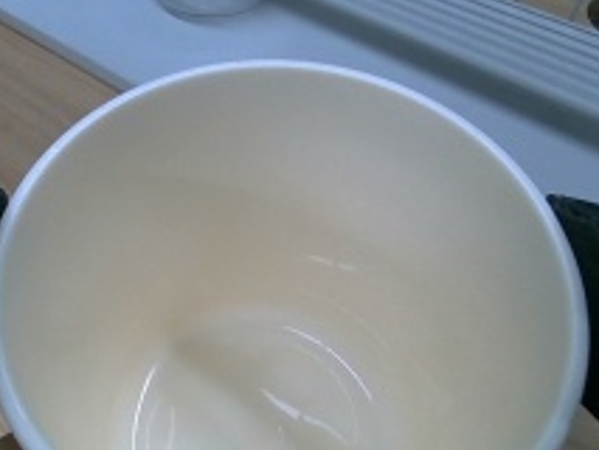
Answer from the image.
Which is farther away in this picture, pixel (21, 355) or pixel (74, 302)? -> pixel (74, 302)
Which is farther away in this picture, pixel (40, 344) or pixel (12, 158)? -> pixel (12, 158)
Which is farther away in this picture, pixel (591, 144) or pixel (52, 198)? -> pixel (591, 144)
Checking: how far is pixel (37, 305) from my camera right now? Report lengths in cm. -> 9.1 centimetres
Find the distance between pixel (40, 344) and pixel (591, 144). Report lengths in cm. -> 22.4 centimetres
